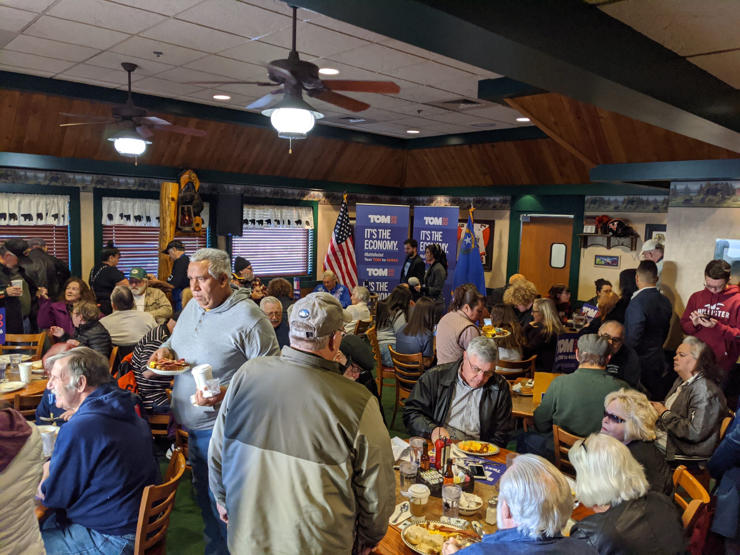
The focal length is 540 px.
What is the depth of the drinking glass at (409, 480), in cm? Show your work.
Edges: (407, 461), (407, 496)
Real size ≈ 16.9 cm
Size in pixels = 496 − 461 = 35 px
Depth = focal length × real size ÷ size in pixels = 540 × 16.9 ÷ 35 = 260.7 cm
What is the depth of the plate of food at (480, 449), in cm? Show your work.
Edges: (457, 446), (499, 449)
Real size ≈ 23.9 cm
Size in pixels = √((499 − 457)² + (449 − 446)²) = 42 px
Depth = focal length × real size ÷ size in pixels = 540 × 23.9 ÷ 42 = 307.3 cm
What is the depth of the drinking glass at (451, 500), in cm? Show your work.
Edges: (451, 483), (451, 517)
Real size ≈ 14.8 cm
Size in pixels = 517 − 483 = 34 px
Depth = focal length × real size ÷ size in pixels = 540 × 14.8 ÷ 34 = 235.1 cm
